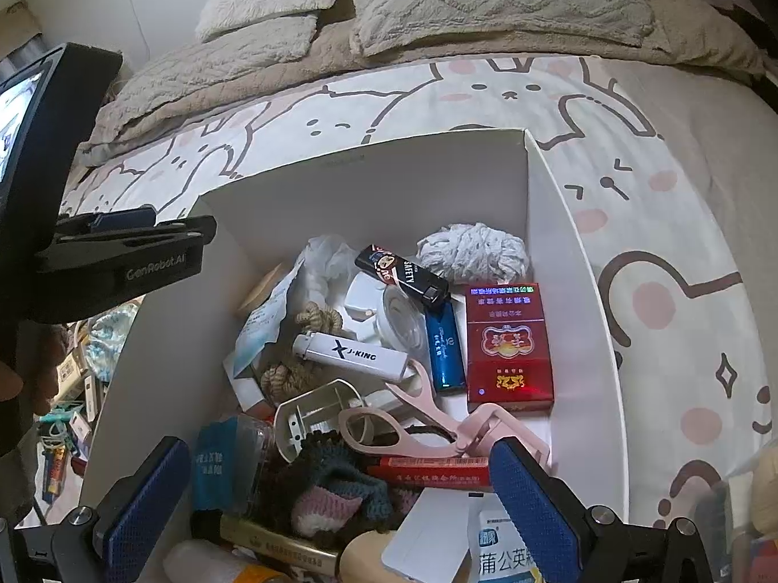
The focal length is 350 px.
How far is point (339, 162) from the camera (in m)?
0.227
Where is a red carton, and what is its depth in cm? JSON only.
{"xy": [507, 346], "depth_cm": 20.9}
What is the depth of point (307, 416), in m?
0.235
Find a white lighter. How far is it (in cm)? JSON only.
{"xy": [350, 354], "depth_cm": 22.7}
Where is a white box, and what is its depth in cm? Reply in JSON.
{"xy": [587, 311], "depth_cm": 12.3}
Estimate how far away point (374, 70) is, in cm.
52.8
